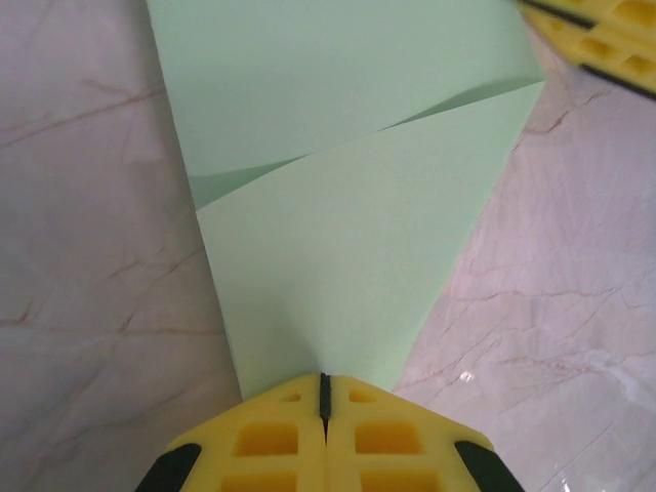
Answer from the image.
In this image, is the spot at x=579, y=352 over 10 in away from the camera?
No
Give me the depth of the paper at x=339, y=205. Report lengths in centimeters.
Somewhere near 8.9 cm.
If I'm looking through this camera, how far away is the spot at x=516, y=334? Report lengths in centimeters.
13.6 cm, roughly.
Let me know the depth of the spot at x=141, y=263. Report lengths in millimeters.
Around 71 mm.
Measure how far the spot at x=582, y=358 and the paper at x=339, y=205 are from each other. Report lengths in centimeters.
About 14.1 cm.
